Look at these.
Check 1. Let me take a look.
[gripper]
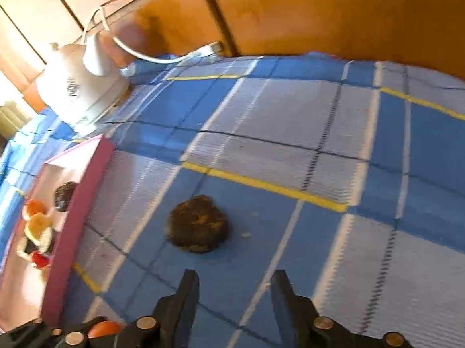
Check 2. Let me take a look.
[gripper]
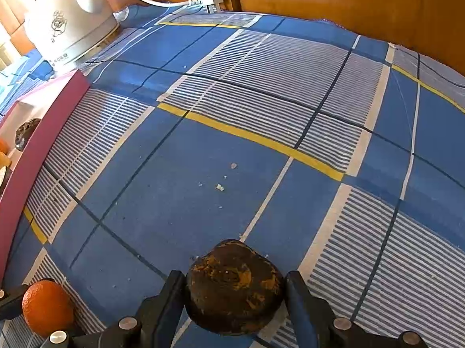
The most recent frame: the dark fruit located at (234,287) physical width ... 4.6 cm
